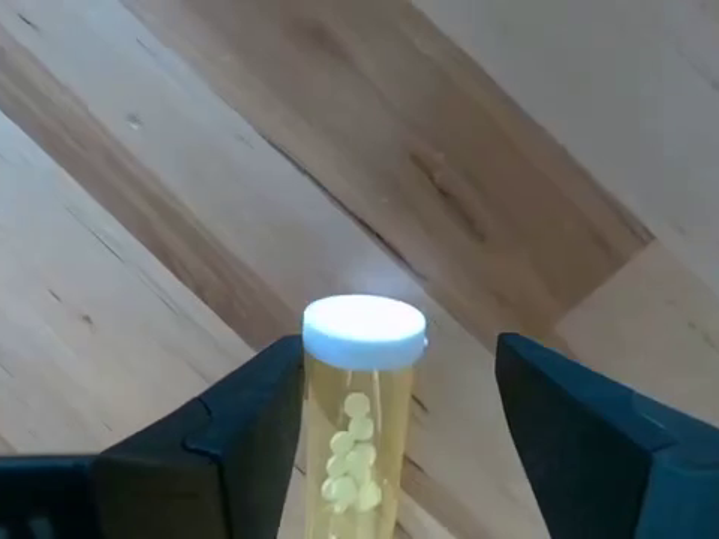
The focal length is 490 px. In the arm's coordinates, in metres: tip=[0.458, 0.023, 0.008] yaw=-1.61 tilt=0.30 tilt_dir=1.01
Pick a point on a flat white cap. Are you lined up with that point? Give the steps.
Flat white cap: at (364, 330)
Where the gripper would land: (408, 352)
Error right in the image ≈ -0.009 m
Error up in the image ≈ 0.007 m
Image right, in the arm's axes = (cos(yaw), sin(yaw)) = (cos(-1.61), sin(-1.61)) = (-0.039, -0.999)
Image up, in the arm's axes = (-sin(yaw), cos(yaw)) = (0.999, -0.039)
Move = error right × image right + error up × image up = -0.009 × (-0.039, -0.999) + 0.007 × (0.999, -0.039) = (0.007, 0.009) m
New position = tip + move = (0.458, 0.023) + (0.007, 0.009) = (0.465, 0.032) m
Distance to move = √(0.007² + 0.009²) = 0.011 m
Lined up (within 0.02 m)? 0.011 < 0.02, so yes
